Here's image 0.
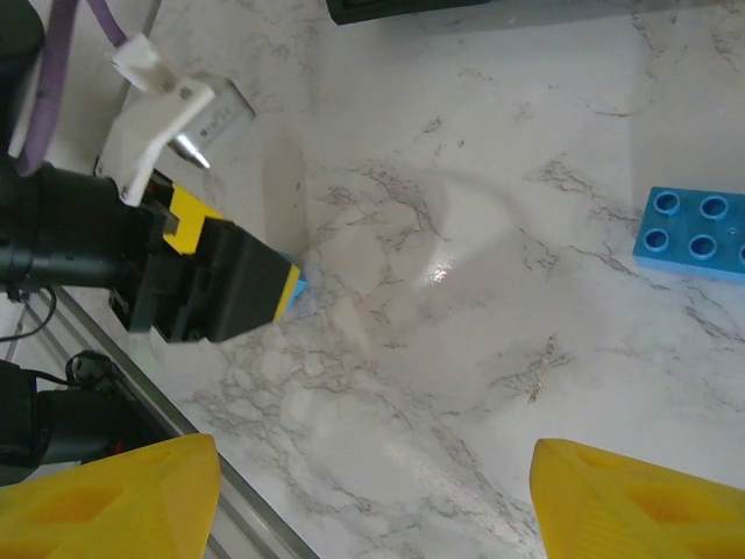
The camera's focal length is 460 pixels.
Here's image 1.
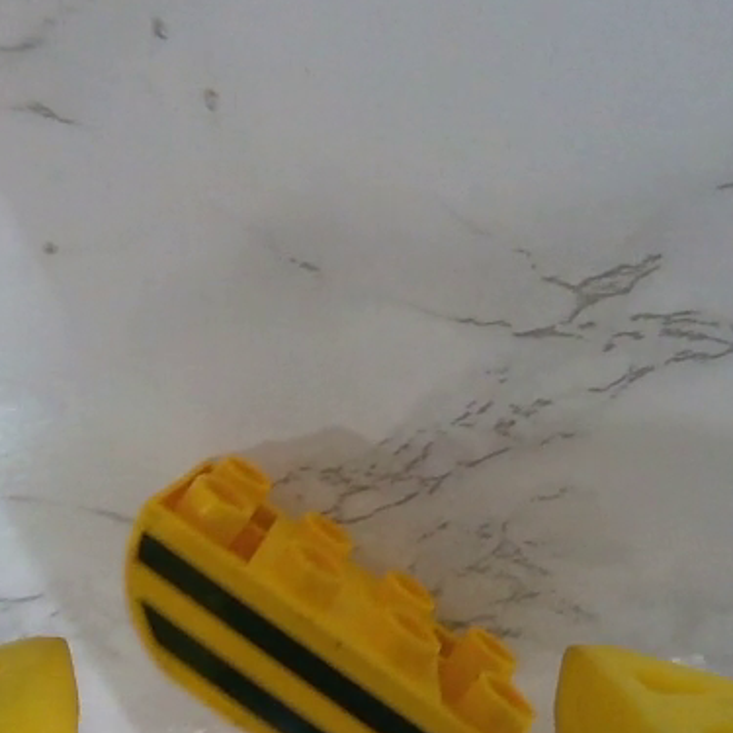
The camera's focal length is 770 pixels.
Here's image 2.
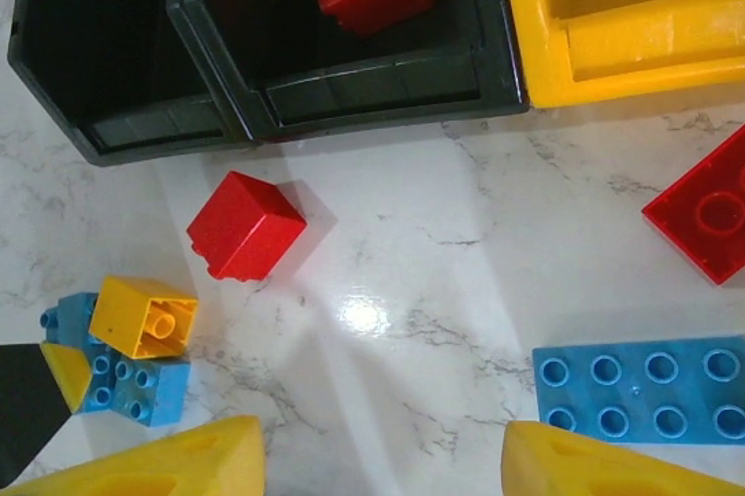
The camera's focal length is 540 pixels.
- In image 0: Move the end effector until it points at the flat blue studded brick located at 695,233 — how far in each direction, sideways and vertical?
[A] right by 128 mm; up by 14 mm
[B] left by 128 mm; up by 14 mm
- [A] right by 128 mm; up by 14 mm
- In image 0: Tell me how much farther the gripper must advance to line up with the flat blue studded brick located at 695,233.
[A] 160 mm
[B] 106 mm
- [B] 106 mm
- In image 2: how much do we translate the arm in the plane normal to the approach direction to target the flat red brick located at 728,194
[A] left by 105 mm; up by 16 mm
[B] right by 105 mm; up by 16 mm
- [B] right by 105 mm; up by 16 mm
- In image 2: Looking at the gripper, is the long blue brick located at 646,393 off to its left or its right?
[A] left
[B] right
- [B] right
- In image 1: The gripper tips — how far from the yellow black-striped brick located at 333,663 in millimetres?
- 7 mm
